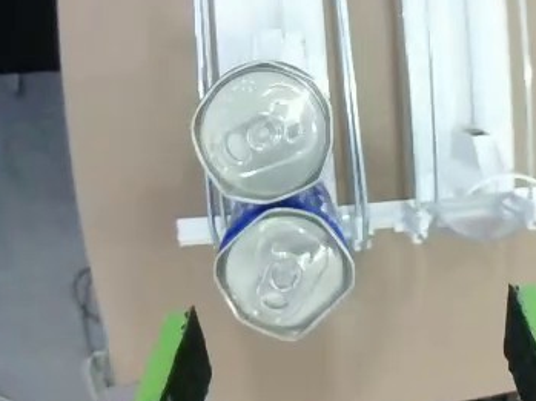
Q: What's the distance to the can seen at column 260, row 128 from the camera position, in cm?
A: 19.7 centimeters
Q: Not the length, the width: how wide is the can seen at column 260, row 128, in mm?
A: 50 millimeters
